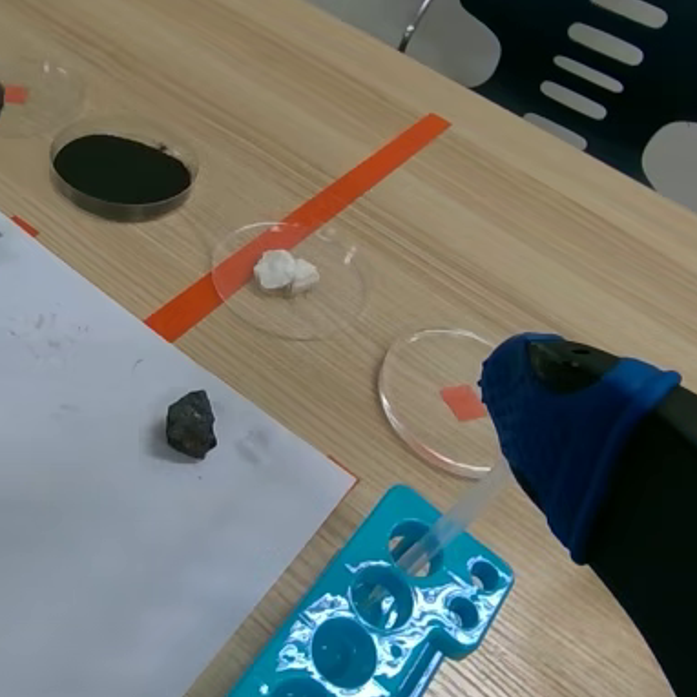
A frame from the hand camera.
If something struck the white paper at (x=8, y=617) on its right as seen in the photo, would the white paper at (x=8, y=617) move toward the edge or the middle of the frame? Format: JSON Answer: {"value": "the edge"}
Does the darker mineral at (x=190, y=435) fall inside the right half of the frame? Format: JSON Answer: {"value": "no"}
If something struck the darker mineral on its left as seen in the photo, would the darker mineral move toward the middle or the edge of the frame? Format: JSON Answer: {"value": "the middle"}
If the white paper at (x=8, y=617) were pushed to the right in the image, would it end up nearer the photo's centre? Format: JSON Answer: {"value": "yes"}
